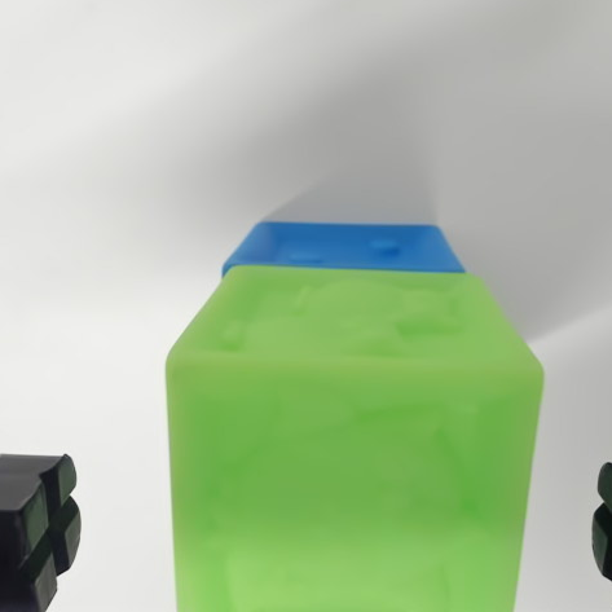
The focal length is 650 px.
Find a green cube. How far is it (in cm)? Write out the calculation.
Position in the image: (353, 410)
Opposite edges: (171, 439), (533, 439)
Size in the image = 533 - 171 = 362 px
Real size ≈ 5.4 cm
Depth = focal length × real size / size in the image = 650 × 5.4 / 362 = 9.7 cm
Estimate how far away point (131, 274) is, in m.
0.200
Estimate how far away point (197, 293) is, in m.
0.201
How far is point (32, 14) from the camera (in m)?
0.178
